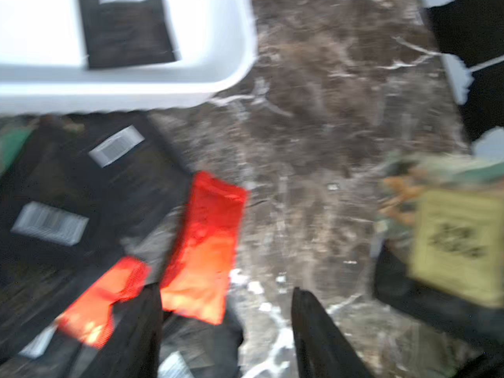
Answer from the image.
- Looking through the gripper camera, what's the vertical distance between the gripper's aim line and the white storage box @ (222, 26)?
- Up 7.7 centimetres
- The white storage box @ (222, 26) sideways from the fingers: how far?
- Left 1.0 centimetres
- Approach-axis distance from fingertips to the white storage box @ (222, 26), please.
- 19.4 centimetres
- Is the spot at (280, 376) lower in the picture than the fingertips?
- Yes
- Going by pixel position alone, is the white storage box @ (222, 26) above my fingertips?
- Yes
